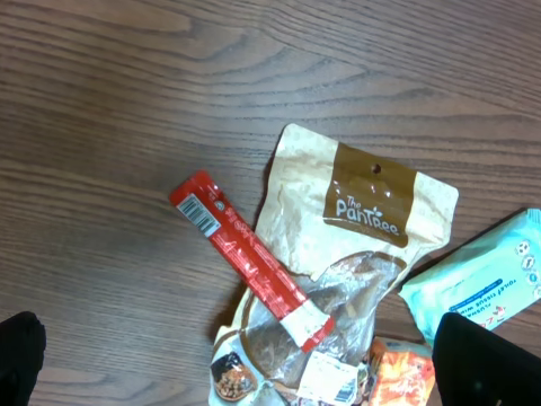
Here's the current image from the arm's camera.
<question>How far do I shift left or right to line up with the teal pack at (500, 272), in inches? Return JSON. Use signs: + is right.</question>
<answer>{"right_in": 8.5}</answer>
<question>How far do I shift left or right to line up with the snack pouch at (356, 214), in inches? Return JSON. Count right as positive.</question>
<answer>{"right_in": 3.5}</answer>
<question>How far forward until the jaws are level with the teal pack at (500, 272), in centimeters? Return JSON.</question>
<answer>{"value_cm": 16.9}</answer>
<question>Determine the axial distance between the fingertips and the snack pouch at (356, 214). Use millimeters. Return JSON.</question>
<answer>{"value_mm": 164}</answer>
